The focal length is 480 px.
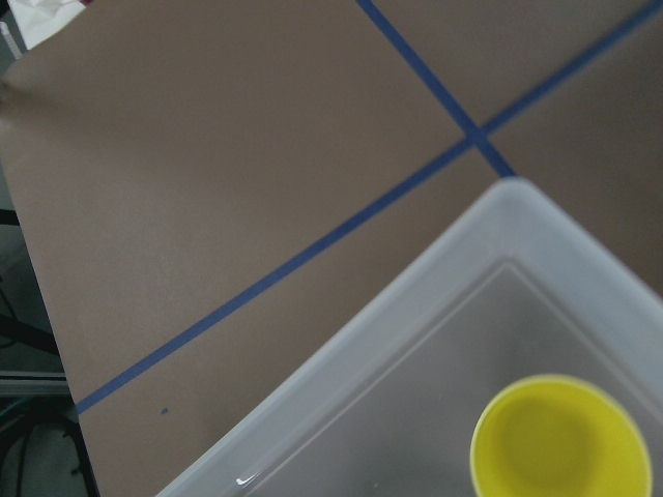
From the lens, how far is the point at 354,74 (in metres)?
0.407

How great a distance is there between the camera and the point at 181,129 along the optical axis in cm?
45.2

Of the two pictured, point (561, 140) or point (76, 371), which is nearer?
point (561, 140)

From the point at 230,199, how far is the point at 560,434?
301 mm

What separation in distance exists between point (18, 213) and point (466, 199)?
44.4 cm

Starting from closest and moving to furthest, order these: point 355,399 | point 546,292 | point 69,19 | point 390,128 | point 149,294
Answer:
point 546,292 → point 355,399 → point 390,128 → point 149,294 → point 69,19

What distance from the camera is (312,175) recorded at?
396 millimetres

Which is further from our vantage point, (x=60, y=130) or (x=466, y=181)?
(x=60, y=130)

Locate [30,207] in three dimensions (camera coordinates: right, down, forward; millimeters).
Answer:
(-307, -45, 489)

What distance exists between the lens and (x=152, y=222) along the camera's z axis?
43.4 centimetres

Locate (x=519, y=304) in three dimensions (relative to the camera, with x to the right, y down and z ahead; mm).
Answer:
(124, 35, 318)

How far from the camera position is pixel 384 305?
25.3cm

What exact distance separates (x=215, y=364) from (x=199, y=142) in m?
0.202

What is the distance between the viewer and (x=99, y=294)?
0.432 metres

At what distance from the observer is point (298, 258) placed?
0.379 m

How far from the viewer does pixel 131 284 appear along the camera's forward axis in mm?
424

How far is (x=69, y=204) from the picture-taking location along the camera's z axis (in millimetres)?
472

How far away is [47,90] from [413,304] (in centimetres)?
47.7

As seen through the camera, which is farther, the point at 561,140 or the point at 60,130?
the point at 60,130

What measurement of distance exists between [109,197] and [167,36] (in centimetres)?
17.5

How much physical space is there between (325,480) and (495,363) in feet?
0.457

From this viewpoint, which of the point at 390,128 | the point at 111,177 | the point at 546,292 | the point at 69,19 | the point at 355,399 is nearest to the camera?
the point at 546,292

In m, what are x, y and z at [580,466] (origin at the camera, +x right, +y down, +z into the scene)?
(0.146, 0.126, 0.282)
